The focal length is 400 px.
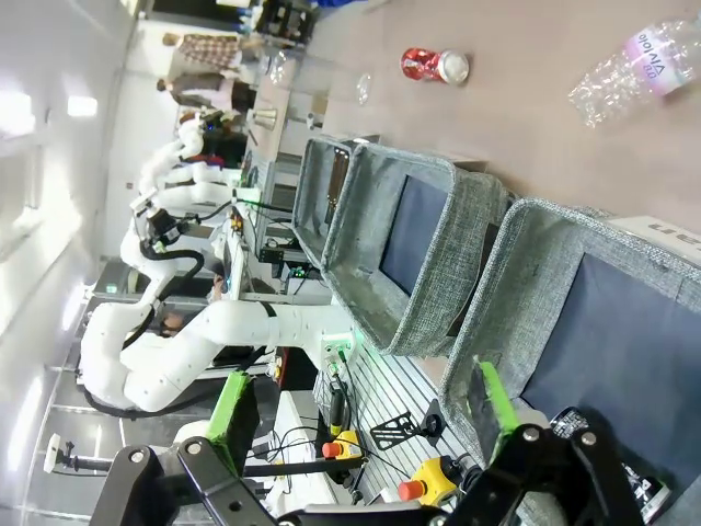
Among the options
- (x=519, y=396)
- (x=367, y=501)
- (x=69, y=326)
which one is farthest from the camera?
(x=69, y=326)

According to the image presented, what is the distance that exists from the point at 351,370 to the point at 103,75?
4.703 meters

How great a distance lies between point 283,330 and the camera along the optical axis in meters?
0.983

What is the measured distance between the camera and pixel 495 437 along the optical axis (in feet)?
0.339

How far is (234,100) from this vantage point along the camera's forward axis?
4764mm

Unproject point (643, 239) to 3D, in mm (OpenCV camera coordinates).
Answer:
(189, -21, 208)

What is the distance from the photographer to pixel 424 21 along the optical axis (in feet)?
1.929

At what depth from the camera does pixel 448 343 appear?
435 millimetres

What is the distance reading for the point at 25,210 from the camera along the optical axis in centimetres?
243.8

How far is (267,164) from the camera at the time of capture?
219.7 cm

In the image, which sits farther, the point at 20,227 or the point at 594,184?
the point at 20,227

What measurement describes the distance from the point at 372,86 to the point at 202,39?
4532 mm

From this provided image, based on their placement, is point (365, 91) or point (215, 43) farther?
point (215, 43)

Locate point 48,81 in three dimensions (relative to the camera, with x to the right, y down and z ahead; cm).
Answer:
(-261.7, -164.3, 243.2)

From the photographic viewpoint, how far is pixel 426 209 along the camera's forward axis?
561 millimetres

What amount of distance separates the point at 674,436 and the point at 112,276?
554.4 cm

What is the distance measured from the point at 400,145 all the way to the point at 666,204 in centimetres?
46.5

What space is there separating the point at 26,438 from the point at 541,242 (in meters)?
3.637

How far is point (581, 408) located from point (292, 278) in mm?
2355

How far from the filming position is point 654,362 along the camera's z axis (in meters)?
0.244

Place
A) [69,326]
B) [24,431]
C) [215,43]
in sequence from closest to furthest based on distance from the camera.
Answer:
[24,431] < [69,326] < [215,43]

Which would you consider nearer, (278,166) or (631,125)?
(631,125)

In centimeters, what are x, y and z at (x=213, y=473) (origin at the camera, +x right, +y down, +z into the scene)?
(-3.4, 4.9, 8.5)
